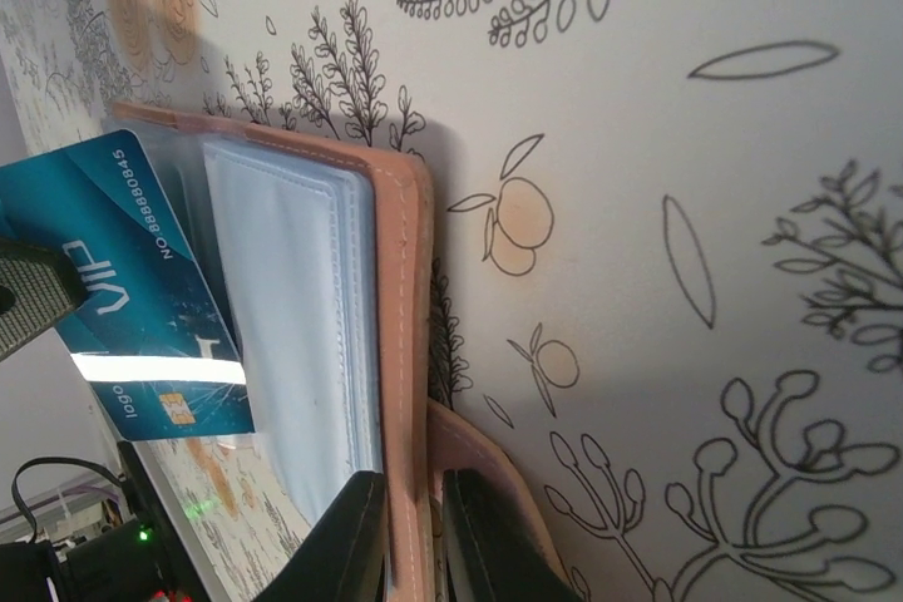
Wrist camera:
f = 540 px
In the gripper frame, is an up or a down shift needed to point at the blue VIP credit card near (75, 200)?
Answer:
Up.
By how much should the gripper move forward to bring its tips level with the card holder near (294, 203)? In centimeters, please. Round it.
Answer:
2 cm.
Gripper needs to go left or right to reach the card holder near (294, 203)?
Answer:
Left.
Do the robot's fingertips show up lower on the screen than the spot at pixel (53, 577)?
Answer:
No.
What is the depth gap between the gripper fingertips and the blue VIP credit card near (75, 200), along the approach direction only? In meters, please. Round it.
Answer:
0.06 m.
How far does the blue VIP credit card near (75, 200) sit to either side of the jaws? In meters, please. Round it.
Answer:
Left by 0.09 m.
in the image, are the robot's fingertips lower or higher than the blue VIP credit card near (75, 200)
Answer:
Lower.
